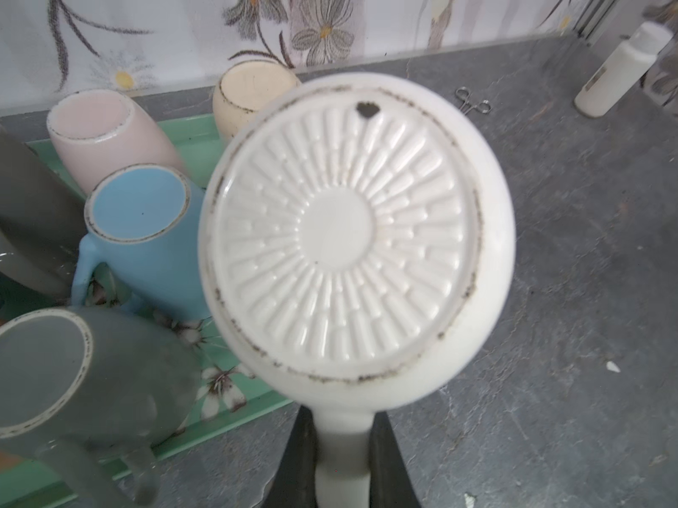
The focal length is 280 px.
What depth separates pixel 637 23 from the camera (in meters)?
0.536

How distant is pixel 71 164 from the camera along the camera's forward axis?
205 millimetres

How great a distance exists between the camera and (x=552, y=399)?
25.1 centimetres

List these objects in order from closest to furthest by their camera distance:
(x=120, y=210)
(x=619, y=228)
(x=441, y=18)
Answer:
(x=120, y=210), (x=619, y=228), (x=441, y=18)

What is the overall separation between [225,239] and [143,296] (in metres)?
0.170

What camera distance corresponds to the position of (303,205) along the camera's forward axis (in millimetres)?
76

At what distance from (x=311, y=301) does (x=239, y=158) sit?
4.2cm

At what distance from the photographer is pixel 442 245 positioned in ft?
0.217

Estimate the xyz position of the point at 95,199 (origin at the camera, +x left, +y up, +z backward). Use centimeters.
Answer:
(14.5, 3.0, -17.2)

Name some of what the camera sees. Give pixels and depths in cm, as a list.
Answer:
- beige mug [246,94]: 23.9 cm
- pink mug [106,131]: 19.7 cm
- blue mug [140,206]: 17.2 cm

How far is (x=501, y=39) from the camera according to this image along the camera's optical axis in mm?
561

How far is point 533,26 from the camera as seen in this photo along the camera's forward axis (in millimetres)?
566

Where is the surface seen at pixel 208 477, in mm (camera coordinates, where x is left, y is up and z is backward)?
(94, -151, -208)

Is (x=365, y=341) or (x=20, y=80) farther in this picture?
(x=20, y=80)

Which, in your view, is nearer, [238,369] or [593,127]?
[238,369]

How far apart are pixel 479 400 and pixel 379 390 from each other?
22.9 cm

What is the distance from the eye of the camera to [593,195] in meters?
0.367
